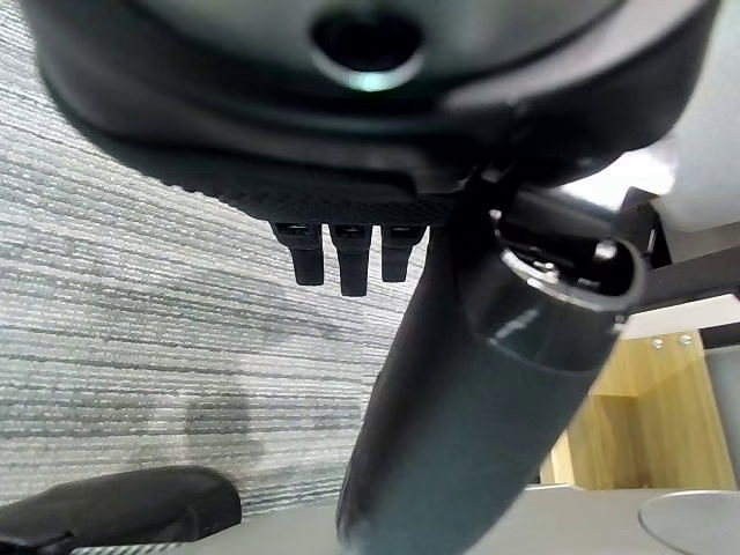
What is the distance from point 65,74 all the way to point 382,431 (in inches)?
3.02

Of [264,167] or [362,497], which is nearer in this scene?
[264,167]

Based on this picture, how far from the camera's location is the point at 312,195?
0.066 m

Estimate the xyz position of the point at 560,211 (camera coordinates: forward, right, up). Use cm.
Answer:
(6.1, 3.0, 1.4)

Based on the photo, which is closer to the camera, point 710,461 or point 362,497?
point 362,497

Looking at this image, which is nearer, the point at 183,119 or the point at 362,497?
the point at 183,119

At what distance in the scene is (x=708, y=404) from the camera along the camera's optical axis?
15.63 inches

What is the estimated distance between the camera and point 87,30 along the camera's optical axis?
40 mm

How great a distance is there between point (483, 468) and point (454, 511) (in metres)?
0.015

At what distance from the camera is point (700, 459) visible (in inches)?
15.33

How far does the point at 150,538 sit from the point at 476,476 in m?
0.204

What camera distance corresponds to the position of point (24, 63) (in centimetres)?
19.6

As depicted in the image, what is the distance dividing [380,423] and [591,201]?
58 millimetres

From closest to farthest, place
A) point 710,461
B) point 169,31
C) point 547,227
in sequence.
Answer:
point 169,31
point 547,227
point 710,461

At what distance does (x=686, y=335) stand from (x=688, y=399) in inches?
2.97

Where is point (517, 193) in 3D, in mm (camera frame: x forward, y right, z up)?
(61, 23, 18)

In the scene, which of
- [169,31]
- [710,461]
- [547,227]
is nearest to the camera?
[169,31]

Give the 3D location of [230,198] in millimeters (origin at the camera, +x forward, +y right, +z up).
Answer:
(67, -30, 18)

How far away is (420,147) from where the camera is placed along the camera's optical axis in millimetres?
52

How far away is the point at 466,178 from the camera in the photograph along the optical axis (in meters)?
0.061

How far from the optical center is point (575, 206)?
0.060 metres

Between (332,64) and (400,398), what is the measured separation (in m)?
0.056

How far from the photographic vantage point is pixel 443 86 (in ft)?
0.150
